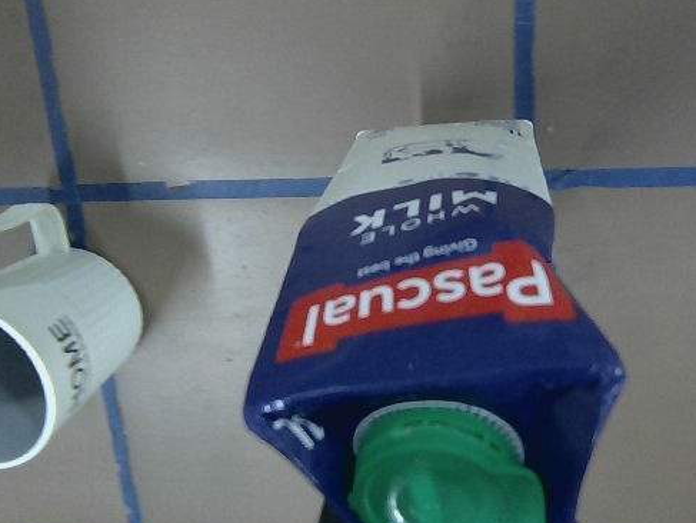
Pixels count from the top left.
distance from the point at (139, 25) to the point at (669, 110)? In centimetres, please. 26.5 cm
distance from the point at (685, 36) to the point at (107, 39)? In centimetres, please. 28.2 cm
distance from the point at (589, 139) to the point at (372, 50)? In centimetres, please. 11.6 cm
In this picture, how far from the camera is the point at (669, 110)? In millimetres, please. 317 mm
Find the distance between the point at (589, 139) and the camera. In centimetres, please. 32.6 cm
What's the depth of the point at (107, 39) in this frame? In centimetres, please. 34.3 cm
